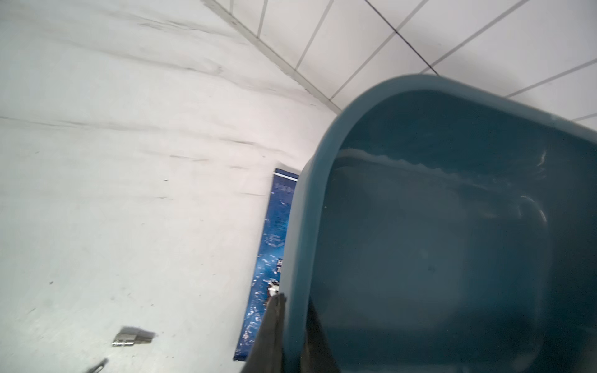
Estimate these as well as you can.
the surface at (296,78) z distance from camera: 35 cm.
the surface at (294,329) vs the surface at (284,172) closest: The surface at (294,329).
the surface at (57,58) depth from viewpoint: 25 cm.
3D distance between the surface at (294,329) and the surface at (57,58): 38 cm.
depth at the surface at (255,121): 32 cm.
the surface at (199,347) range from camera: 26 cm.
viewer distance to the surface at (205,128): 29 cm.
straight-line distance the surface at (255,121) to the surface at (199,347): 29 cm.
